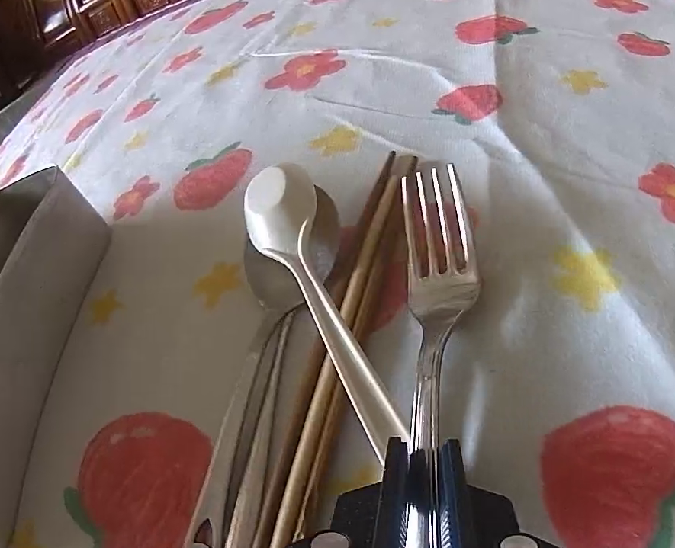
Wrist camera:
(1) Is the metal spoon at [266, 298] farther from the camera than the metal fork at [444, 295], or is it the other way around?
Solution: the metal spoon
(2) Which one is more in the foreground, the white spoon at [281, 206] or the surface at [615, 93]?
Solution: the white spoon at [281, 206]
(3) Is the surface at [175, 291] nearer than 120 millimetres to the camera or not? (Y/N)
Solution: N
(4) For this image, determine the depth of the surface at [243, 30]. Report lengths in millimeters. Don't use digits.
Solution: four hundred eight millimetres
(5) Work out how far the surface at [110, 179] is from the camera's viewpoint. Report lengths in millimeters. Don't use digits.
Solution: three hundred seven millimetres
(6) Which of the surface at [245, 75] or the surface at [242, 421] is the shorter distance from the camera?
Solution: the surface at [242, 421]
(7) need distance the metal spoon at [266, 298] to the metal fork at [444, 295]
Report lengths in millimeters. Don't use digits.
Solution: seventy-one millimetres
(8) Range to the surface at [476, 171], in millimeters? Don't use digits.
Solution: one hundred ninety-two millimetres
